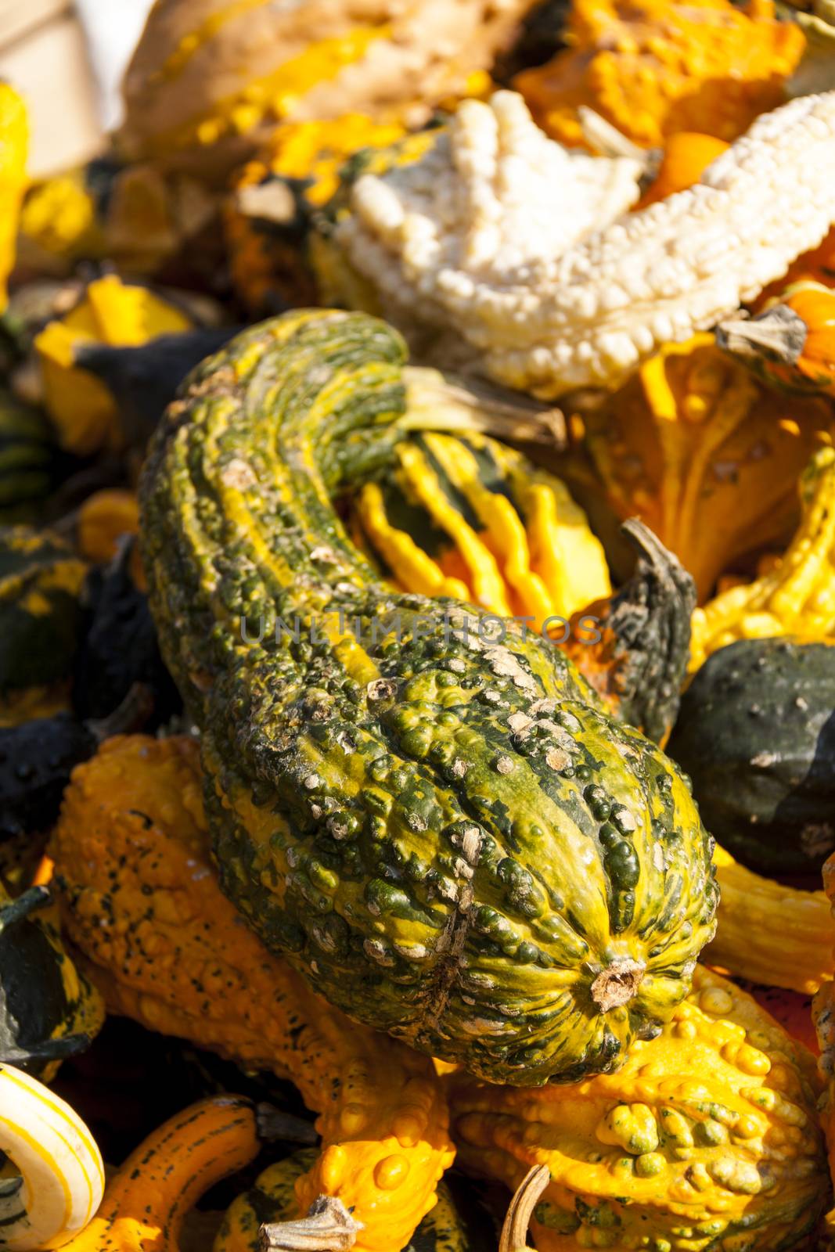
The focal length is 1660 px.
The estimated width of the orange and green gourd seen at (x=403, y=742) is 3 inches.
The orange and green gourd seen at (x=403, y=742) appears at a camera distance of 13 inches.
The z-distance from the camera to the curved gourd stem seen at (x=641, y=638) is 16 inches.
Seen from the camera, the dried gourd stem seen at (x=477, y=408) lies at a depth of 18 inches.
